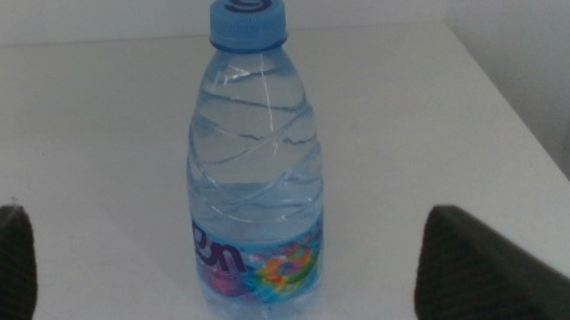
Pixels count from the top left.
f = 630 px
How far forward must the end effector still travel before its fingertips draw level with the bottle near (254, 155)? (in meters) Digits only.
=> 0.14
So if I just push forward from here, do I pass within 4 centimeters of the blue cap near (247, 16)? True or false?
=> True.
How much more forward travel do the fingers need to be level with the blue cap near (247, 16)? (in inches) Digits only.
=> 6
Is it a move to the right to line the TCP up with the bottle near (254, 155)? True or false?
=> True.
